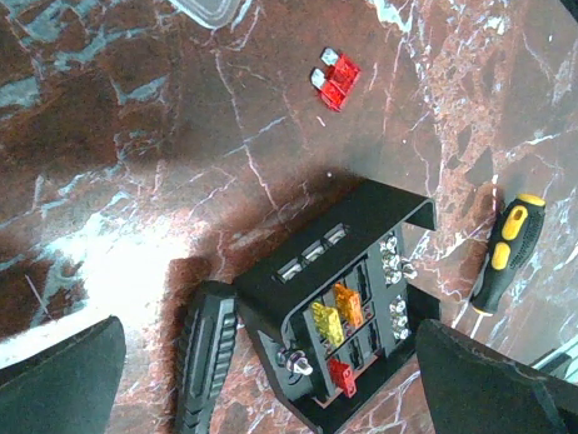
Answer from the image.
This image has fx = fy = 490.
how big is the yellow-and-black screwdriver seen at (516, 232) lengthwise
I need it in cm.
Approximately 8.3 cm

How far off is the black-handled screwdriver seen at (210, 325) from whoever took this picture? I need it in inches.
Approximately 6.8 in

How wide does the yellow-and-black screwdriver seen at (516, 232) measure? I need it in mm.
Approximately 26 mm

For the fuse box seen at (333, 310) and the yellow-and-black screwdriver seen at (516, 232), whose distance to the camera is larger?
The yellow-and-black screwdriver

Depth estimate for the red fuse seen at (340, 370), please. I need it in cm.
Approximately 20.9 cm

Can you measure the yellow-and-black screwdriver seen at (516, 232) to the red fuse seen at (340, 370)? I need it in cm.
Approximately 17.1 cm

